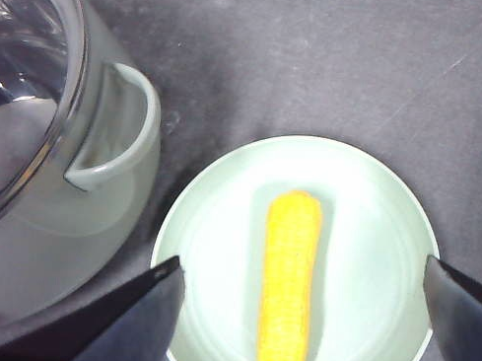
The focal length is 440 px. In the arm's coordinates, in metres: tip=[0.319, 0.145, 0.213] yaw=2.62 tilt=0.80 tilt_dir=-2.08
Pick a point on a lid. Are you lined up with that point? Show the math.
Lid: pixel (33, 30)
Spot straight below the gripper: (302, 329)
Offset right in the image ≈ -0.200 m
Offset up in the image ≈ 0.202 m
Image right, in the arm's axes = (cos(yaw), sin(yaw)) = (cos(2.62), sin(2.62)) = (-0.867, 0.498)
Image up, in the arm's axes = (-sin(yaw), cos(yaw)) = (-0.498, -0.867)
Move = offset right × image right + offset up × image up = -0.200 × (-0.867, 0.498) + 0.202 × (-0.498, -0.867) = (0.073, -0.275) m
New position = tip + move = (0.319, 0.145) + (0.073, -0.275) = (0.392, -0.130) m
Distance to move = √(0.073² + (-0.275)²) = 0.285 m
Lined up (within 0.02 m)? 0.285 ≥ 0.02, so no
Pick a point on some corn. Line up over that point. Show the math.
Corn: pixel (293, 222)
Spot straight below the gripper: (302, 329)
Offset right in the image ≈ -0.007 m
Offset up in the image ≈ 0.069 m
Image right, in the arm's axes = (cos(yaw), sin(yaw)) = (cos(2.62), sin(2.62)) = (-0.867, 0.498)
Image up, in the arm's axes = (-sin(yaw), cos(yaw)) = (-0.498, -0.867)
Move = offset right × image right + offset up × image up = -0.007 × (-0.867, 0.498) + 0.069 × (-0.498, -0.867) = (-0.028, -0.063) m
New position = tip + move = (0.319, 0.145) + (-0.028, -0.063) = (0.291, 0.082) m
Distance to move = √((-0.028)² + (-0.063)²) = 0.069 m
Lined up already (within 0.02 m)? 0.069 ≥ 0.02, so no
